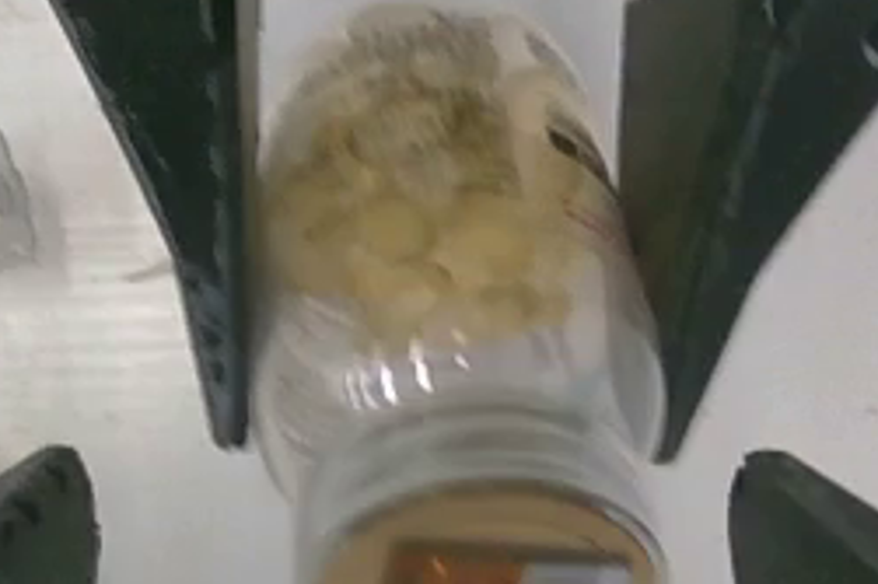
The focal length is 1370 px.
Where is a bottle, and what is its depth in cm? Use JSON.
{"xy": [459, 382], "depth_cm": 14.3}
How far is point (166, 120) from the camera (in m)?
0.141
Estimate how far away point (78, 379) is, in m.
0.304
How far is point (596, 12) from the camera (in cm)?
32.5
